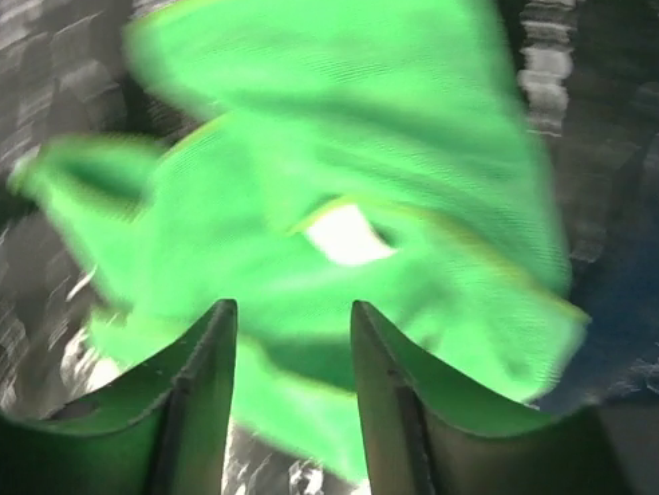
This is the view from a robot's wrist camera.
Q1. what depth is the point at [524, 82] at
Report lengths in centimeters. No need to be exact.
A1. Roughly 24 cm

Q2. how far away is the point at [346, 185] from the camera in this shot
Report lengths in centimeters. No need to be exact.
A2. Roughly 25 cm

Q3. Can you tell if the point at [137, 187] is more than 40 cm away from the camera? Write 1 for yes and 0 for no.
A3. 0

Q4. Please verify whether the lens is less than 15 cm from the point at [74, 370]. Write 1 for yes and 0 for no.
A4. 0

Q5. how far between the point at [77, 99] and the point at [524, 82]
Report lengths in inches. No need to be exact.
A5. Roughly 10 in

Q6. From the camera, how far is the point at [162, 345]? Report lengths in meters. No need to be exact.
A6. Roughly 0.28 m

